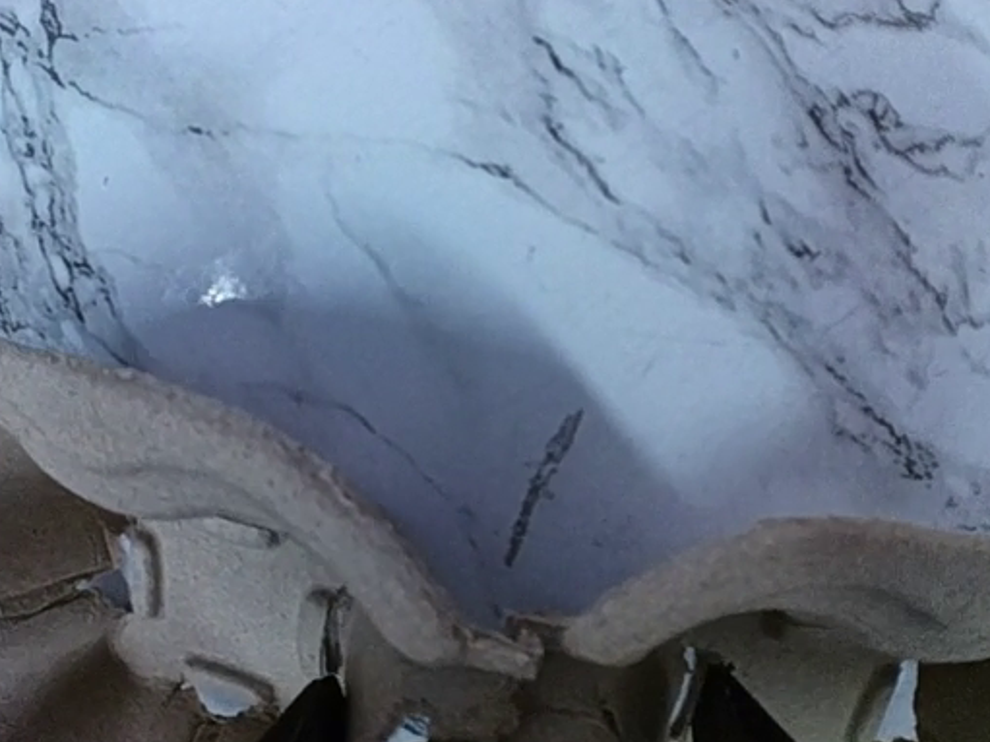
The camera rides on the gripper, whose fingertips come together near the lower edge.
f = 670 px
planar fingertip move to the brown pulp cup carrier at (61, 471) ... 64 millimeters to the left, 41 millimeters up.
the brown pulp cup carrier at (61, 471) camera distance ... 78 millimeters.
